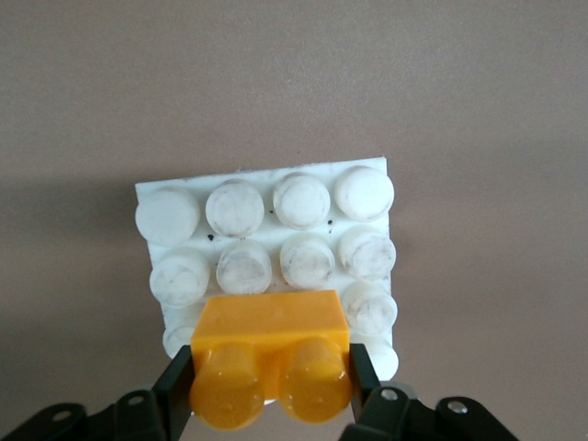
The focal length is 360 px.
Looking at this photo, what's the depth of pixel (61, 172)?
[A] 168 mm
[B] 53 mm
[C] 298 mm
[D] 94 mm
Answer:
[A]
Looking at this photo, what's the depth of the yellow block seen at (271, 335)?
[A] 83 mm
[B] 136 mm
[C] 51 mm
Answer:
[B]
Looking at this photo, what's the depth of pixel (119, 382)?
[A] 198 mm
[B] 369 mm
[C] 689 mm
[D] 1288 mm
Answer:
[A]
